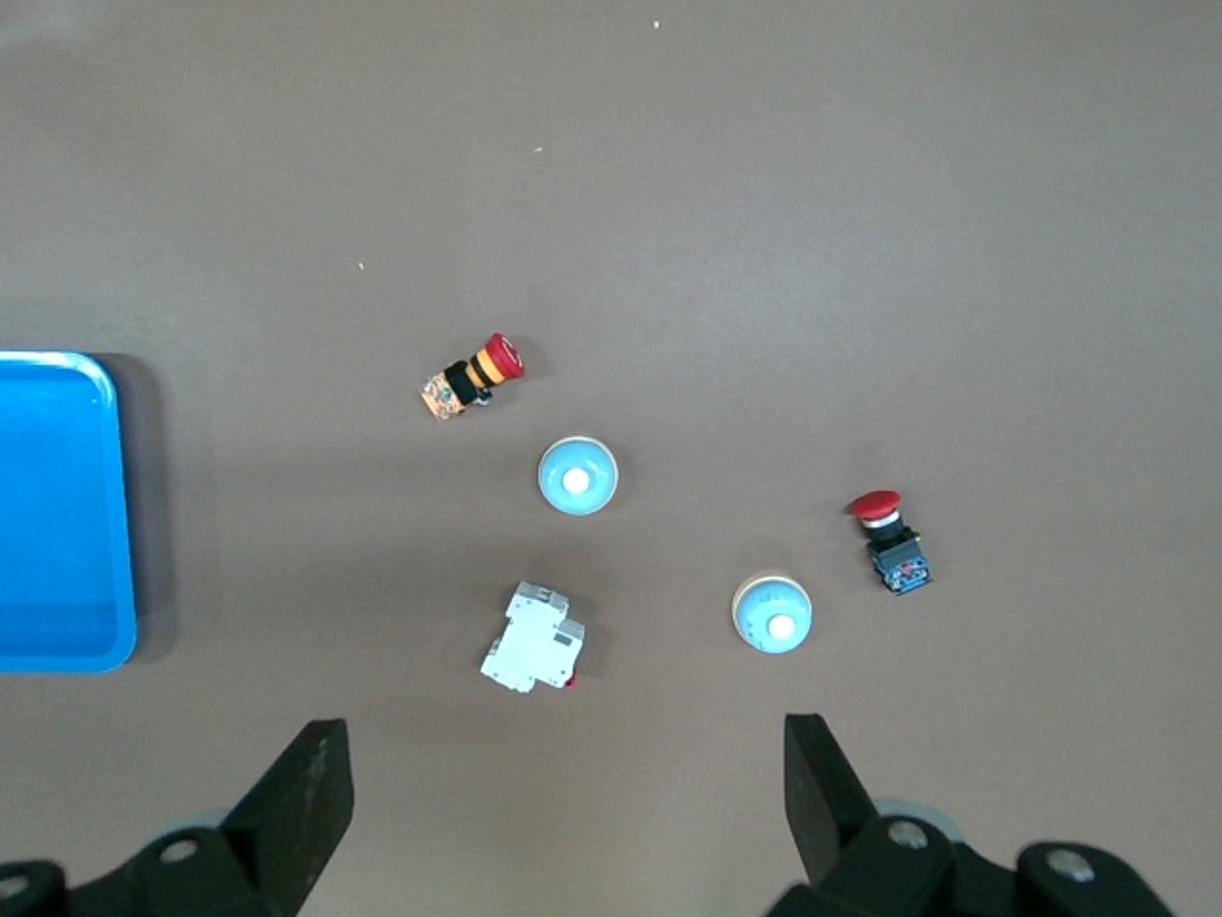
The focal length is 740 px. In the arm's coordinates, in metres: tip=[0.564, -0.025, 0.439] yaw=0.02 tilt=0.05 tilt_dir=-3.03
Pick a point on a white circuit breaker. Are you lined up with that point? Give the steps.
White circuit breaker: pixel (541, 644)
Spot straight below the gripper: (620, 472)
Offset right in the image ≈ -0.065 m
Offset up in the image ≈ -0.135 m
Image right, in the arm's axes = (cos(yaw), sin(yaw)) = (cos(0.02), sin(0.02)) = (1.000, 0.020)
Image up, in the arm's axes = (-sin(yaw), cos(yaw)) = (-0.020, 1.000)
Move = offset right * image right + offset up * image up = -0.065 * (1.000, 0.020) + (-0.135) * (-0.020, 1.000) = (-0.062, -0.136) m
Goal = tip + move = (0.564, -0.025) + (-0.062, -0.136) = (0.502, -0.161) m
Distance to move = sqrt((-0.062)^2 + (-0.136)^2) = 0.149 m
Lined up (within 0.02 m)? 0.149 >= 0.02, so no
